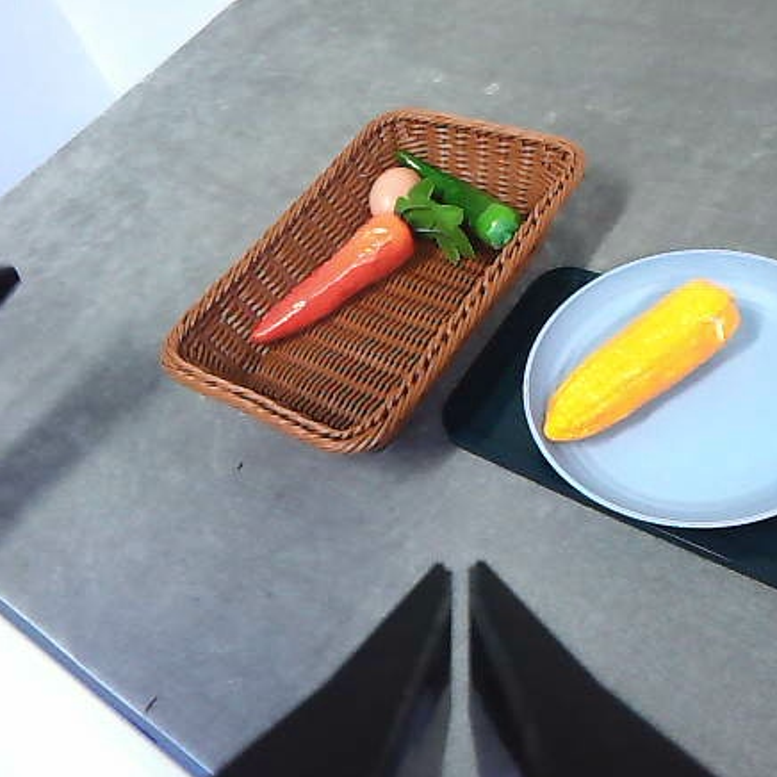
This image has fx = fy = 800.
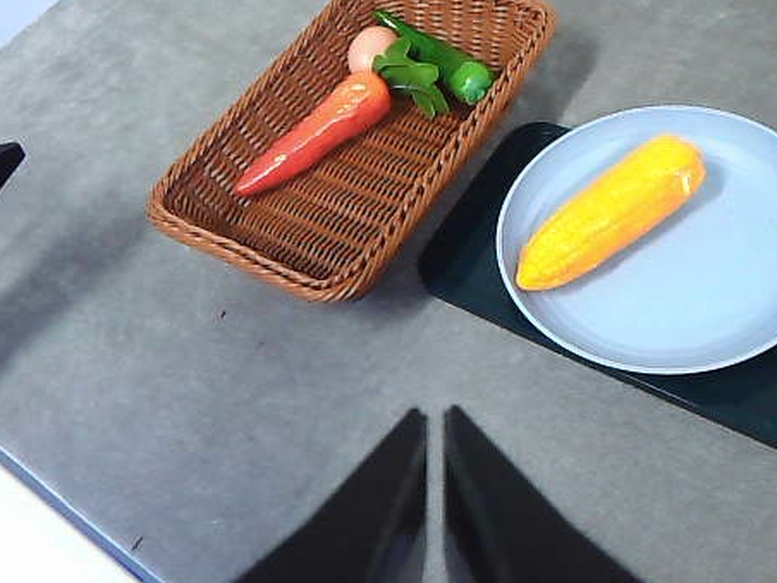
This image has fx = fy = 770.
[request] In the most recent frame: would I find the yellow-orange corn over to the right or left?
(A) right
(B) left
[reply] (A)
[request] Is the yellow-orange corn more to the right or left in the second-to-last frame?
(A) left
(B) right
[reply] (B)
